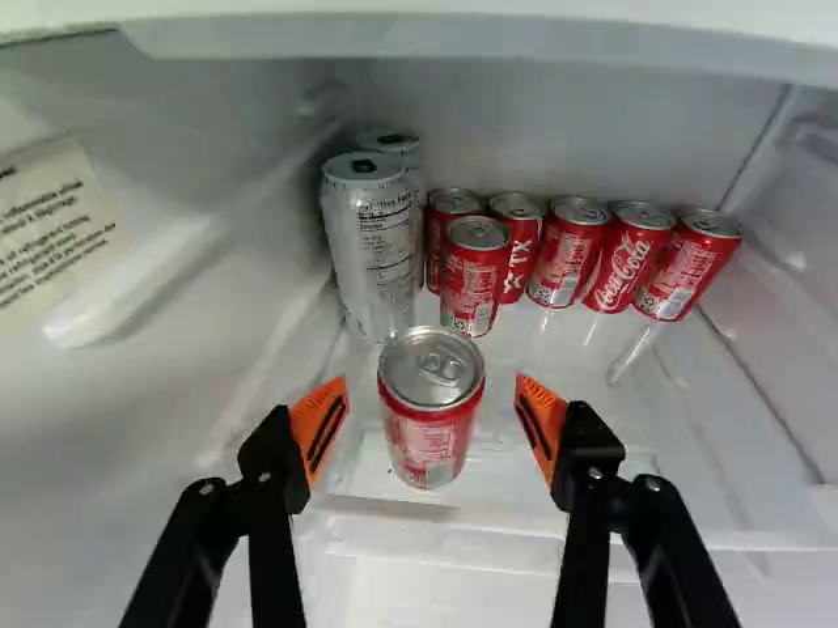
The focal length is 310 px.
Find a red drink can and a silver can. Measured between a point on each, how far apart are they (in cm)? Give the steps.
Red drink can: pixel (478, 241), depth: about 24.6 cm
Silver can: pixel (368, 195), depth: about 19.5 cm
Gap in the image plane: about 7.8 cm
Depth gap = 24.6 - 19.5 = 5.1 cm
Distance = sqrt(gap in the image plane^2 + depth gap^2) = sqrt(7.8^2 + 5.1^2) = 9.3 cm
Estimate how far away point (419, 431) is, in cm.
15.3
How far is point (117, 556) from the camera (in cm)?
10.9
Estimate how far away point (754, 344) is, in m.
0.28
